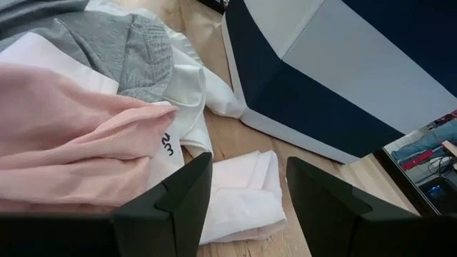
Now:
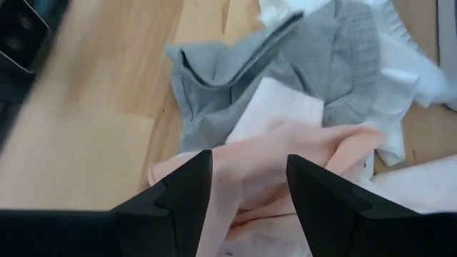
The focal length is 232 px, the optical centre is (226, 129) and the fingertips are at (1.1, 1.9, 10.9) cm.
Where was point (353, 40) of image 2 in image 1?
[149, 43]
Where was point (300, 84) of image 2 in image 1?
[86, 59]
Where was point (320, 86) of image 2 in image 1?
[114, 70]
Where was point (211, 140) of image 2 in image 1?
out of view
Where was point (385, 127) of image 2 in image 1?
[188, 119]
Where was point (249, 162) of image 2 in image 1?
out of view
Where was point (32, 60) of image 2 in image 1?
out of view
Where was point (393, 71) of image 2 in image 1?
[182, 65]
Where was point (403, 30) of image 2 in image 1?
[197, 57]
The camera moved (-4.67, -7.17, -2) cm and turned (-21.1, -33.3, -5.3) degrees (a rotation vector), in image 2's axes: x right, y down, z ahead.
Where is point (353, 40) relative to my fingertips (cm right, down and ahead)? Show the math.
Same point in image 1: (149, 43)
Lens distortion: small
Without the rotation = (149, 43) rotated by (21.1, 33.3, 5.3) degrees = (303, -78)
Parallax in y = -78 − 40 = -118 px
Pixels from centre = -78 − 129 = -207 px
Depth = (focal length × move down − pixels from centre × move ahead) / parallax = (232 × (-7.17) − (-207) × (-2)) / (-118) = (-1663.44 − 414) / (-118) = -2077.44 / (-118) = 17.6 cm
Right of the camera = (x − centre x) × depth / focal length = (353 − 226) × 17.6 / 232 = 9.6 cm
Down from the camera = (y − centre y) × depth / focal length = (40 − 129) × 17.6 / 232 = -6.8 cm
From the fingertips = (right, down, depth) − fingertips = (9.6, -6.8, 17.6) − (1.1, 1.9, 10.9) = (8.5, -8.7, 6.7) cm
Between the fingers? no
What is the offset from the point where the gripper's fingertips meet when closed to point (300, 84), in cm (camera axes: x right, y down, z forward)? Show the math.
Same point in image 1: (86, 59)
Lens distortion: small
Without the rotation = (86, 59) rotated by (21.1, 33.3, 5.3) degrees = (236, -39)
Parallax in y = -39 − 84 = -123 px
Pixels from centre = -39 − 129 = -168 px
Depth = (focal length × move down − pixels from centre × move ahead) / parallax = (232 × (-7.17) − (-168) × (-2)) / (-123) = (-1663.44 − 336) / (-123) = -1999.44 / (-123) = 16.3 cm
Right of the camera = (x − centre x) × depth / focal length = (300 − 226) × 16.3 / 232 = 5.2 cm
Down from the camera = (y − centre y) × depth / focal length = (84 − 129) × 16.3 / 232 = -3.2 cm
From the fingertips = (right, down, depth) − fingertips = (5.2, -3.2, 16.3) − (1.1, 1.9, 10.9) = (4.1, -5.1, 5.4) cm
Between the fingers? no
